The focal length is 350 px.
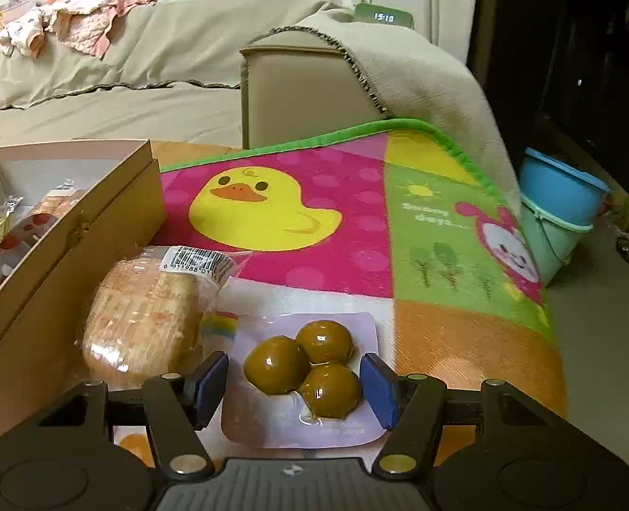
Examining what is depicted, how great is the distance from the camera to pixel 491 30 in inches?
20.37

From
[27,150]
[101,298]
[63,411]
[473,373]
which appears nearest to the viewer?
[63,411]

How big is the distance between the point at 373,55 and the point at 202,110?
48.5 cm

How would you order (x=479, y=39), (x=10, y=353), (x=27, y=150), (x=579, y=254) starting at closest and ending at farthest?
(x=10, y=353) < (x=27, y=150) < (x=479, y=39) < (x=579, y=254)

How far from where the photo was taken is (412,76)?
31.0cm

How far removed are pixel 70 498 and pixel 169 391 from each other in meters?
0.05

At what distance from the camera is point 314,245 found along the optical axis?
0.817 ft

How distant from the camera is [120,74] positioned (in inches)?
34.93

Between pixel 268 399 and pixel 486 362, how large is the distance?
0.12 m

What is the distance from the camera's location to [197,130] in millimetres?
596

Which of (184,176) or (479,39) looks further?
(479,39)

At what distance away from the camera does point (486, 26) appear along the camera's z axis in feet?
1.70

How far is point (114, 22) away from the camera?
792 millimetres

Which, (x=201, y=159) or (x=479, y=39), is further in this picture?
(x=479, y=39)

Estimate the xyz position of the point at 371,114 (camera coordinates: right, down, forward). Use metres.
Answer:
(0.060, -0.145, 0.343)

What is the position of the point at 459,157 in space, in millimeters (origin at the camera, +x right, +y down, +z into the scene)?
(157, -106, 352)

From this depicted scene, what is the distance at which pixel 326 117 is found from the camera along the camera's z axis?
352 millimetres

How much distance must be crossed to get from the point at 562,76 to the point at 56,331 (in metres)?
3.34

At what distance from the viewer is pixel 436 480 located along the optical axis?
0.161 ft

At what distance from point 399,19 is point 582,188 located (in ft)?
2.18

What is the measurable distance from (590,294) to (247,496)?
150.1 centimetres

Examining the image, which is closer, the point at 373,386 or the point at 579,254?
the point at 373,386

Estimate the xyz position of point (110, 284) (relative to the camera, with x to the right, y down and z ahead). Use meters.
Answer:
(-0.099, 0.013, 0.154)
